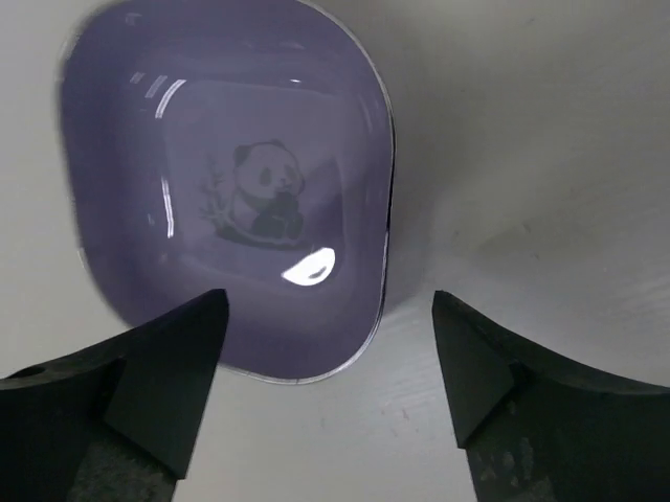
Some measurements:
**Question:** Which of point x=314, y=391 or point x=253, y=108 is the shorter distance from the camera?
**Answer:** Point x=253, y=108

**Question:** Report the point-to-point distance between point x=395, y=361 and point x=371, y=258. In cm, please.
**Answer:** Around 5.2 centimeters

**Question:** What depth does the camera see point x=395, y=361 at? In cm, please.
**Answer:** Around 18.8 centimeters

**Question:** How much more distant than point x=632, y=447 is point x=487, y=297? In cm, please.
**Answer:** Around 11.5 centimeters

**Question:** How far does the camera sit from point x=371, y=258? In cm, please.
**Answer:** Around 17.0 centimeters

**Question:** Say the depth of point x=268, y=51. In cm, please.
**Answer:** Around 15.0 centimeters

**Question:** If I drew a straight line from point x=253, y=108 to point x=268, y=51, how long would it be? In cm, please.
**Answer:** Around 2.7 centimeters

